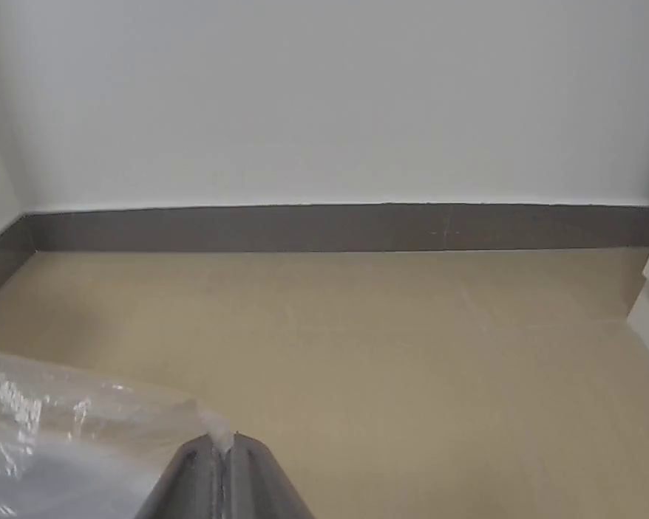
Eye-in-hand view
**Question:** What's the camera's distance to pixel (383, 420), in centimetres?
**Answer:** 41.6 cm

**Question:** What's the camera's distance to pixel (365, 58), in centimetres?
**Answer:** 52.3 cm

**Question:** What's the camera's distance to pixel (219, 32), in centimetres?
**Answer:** 48.0 cm

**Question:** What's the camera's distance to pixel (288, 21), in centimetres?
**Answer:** 48.3 cm

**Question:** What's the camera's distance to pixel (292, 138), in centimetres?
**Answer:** 57.9 cm

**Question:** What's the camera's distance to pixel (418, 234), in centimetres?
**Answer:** 68.3 cm

